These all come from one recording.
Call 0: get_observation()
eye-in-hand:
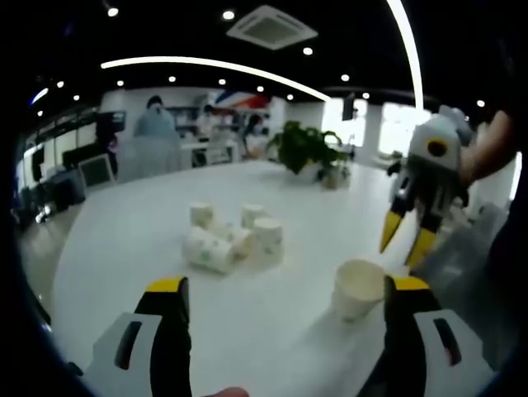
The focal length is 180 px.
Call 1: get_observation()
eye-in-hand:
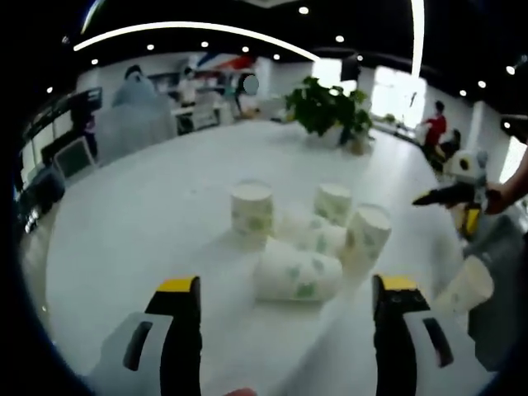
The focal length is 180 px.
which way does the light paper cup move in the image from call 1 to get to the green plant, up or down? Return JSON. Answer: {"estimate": "up"}
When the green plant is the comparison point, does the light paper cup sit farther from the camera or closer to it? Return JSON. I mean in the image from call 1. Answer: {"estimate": "closer"}
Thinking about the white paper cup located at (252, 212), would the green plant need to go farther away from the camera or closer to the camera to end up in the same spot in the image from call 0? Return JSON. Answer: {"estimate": "closer"}
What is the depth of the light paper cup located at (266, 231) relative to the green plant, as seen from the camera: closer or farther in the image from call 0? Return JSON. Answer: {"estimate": "closer"}
